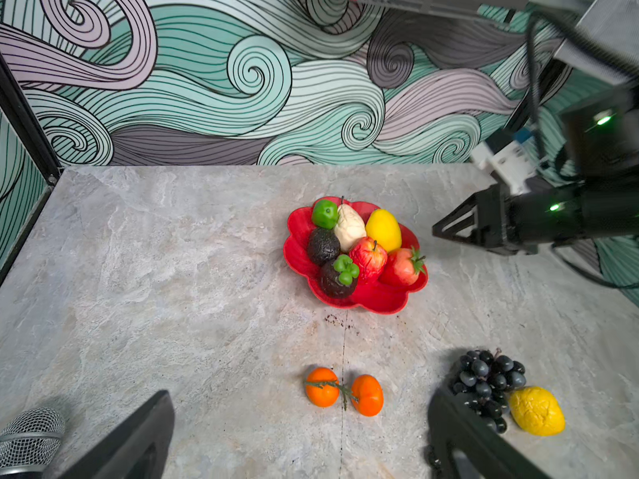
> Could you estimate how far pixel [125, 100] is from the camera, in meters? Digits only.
0.527
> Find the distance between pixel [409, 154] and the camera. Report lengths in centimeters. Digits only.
83.7
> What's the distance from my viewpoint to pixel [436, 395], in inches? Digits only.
3.7
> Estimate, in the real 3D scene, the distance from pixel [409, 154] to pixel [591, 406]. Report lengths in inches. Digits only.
25.2
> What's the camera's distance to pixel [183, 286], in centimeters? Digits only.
41.2
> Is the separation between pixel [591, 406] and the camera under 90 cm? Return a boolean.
True
